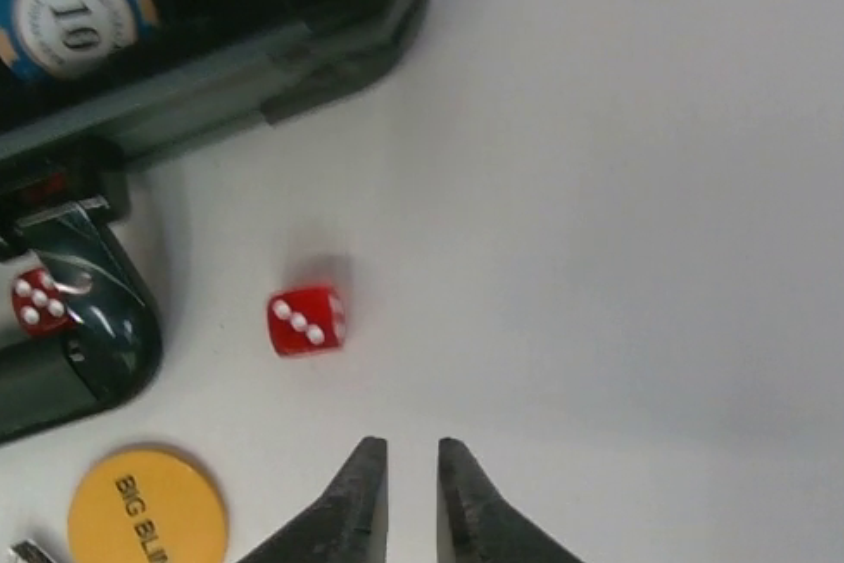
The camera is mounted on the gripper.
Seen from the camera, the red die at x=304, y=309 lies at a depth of 7.7 inches.
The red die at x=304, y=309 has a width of 0.7 inches.
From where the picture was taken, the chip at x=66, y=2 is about 7.2 inches away.
